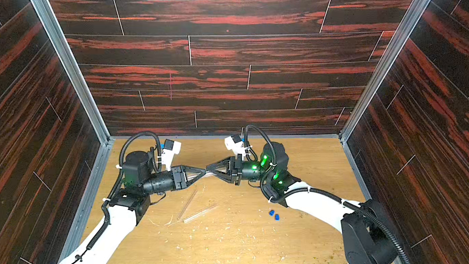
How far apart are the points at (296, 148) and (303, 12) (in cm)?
57.1
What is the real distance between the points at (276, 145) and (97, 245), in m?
0.478
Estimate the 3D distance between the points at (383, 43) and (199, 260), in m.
1.010
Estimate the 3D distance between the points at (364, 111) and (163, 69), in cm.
87.4
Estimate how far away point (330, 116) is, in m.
1.150
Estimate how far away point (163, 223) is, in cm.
93.7
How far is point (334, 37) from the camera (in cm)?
87.2
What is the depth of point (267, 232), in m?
0.913
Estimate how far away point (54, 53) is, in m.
0.882
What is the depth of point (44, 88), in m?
0.821
